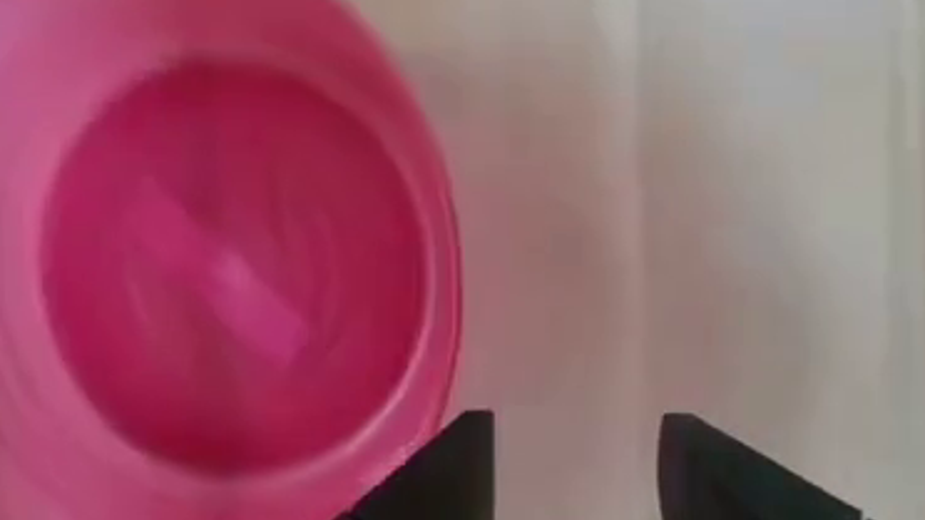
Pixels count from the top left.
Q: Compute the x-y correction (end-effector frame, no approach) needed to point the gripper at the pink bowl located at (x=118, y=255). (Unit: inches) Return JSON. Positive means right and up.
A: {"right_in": -3.8, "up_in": 0.4}
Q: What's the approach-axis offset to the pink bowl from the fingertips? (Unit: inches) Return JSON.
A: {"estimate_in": 2.9}
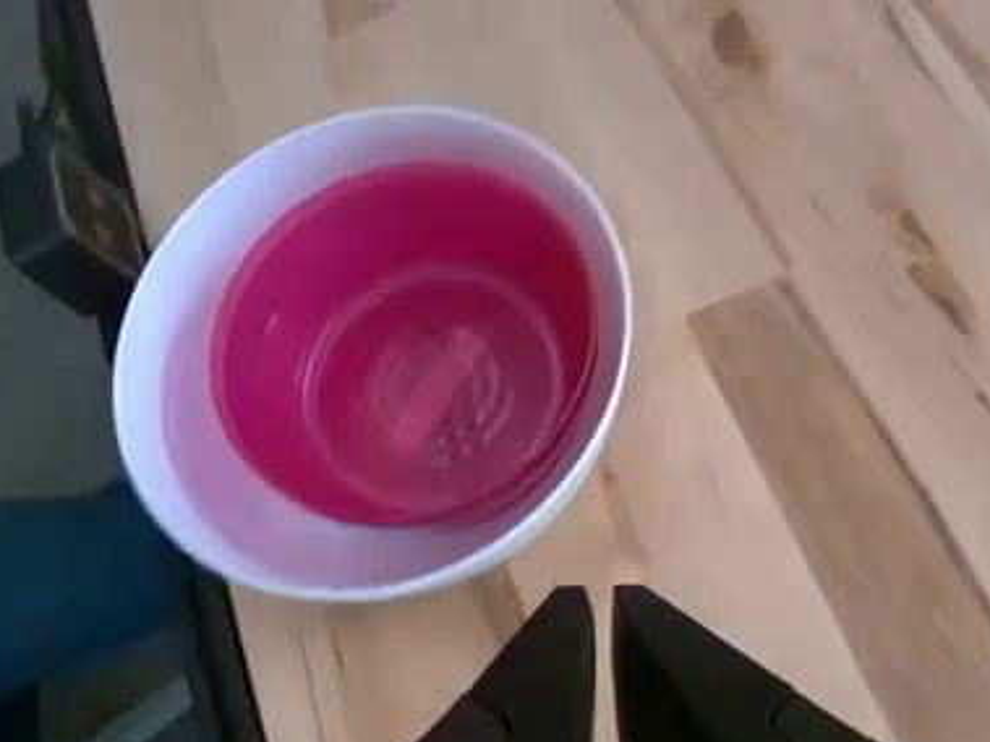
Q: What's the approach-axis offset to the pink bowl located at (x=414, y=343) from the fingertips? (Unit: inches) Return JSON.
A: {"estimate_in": 8.1}
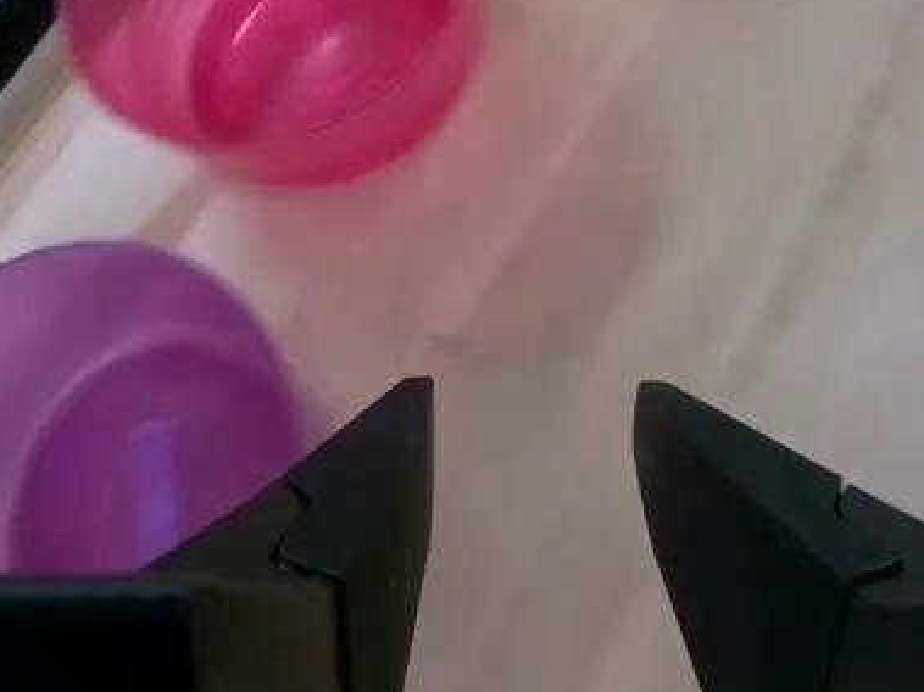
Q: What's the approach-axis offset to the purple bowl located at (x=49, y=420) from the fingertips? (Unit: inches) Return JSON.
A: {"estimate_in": 4.2}
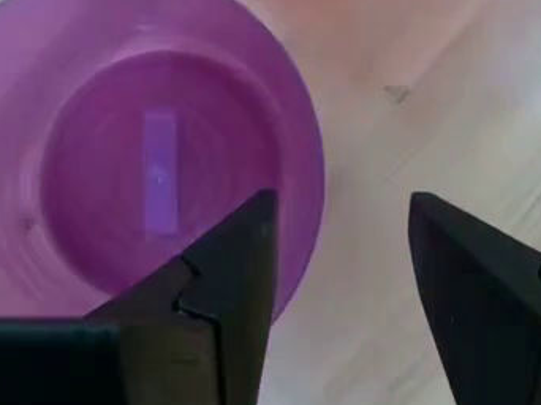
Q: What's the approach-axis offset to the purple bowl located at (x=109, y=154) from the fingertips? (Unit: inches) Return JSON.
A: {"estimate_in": 2.8}
